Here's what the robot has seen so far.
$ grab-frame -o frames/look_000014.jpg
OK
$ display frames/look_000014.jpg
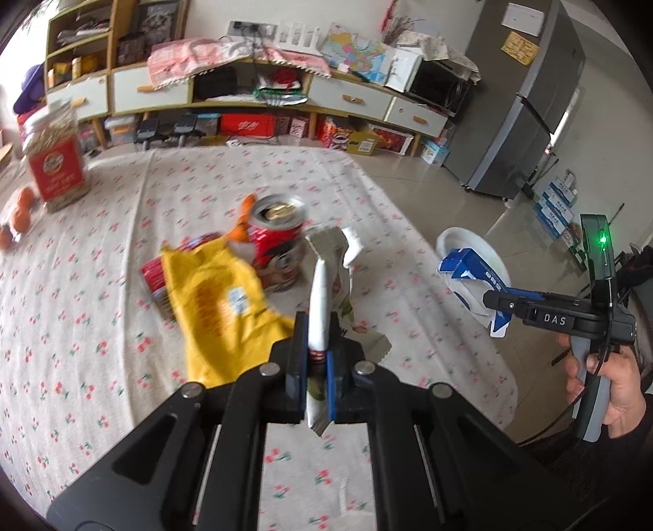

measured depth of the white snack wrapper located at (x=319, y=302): 91 millimetres
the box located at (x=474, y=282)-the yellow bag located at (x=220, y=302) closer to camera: the yellow bag
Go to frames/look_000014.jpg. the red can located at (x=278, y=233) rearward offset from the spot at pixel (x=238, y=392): 129 millimetres
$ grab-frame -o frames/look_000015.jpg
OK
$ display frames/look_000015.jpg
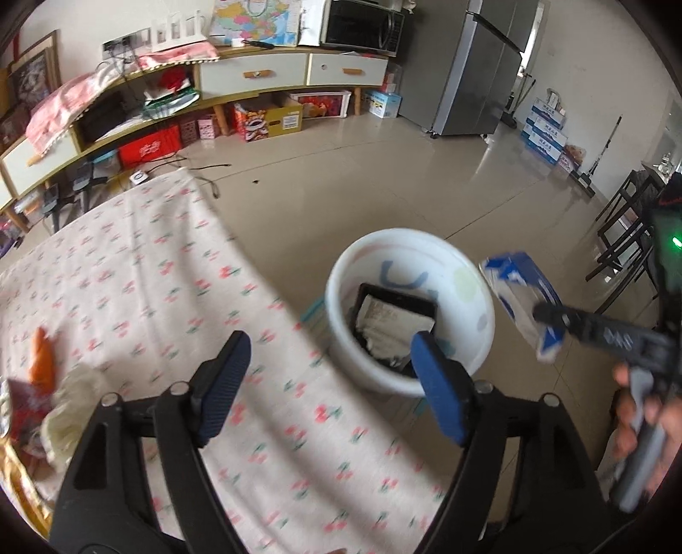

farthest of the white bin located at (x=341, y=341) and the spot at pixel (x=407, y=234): the spot at pixel (x=407, y=234)
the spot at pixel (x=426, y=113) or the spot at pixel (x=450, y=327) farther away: the spot at pixel (x=426, y=113)
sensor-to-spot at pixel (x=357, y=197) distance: 823 millimetres
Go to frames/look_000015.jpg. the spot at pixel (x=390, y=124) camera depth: 1299 millimetres
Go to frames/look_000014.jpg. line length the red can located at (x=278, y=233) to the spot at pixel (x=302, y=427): 156 millimetres
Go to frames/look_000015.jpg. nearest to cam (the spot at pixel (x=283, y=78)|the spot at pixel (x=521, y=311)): the spot at pixel (x=521, y=311)
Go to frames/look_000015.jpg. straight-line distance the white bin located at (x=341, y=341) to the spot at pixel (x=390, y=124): 1430 millimetres
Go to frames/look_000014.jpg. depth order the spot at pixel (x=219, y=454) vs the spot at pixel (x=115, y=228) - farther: the spot at pixel (x=115, y=228)
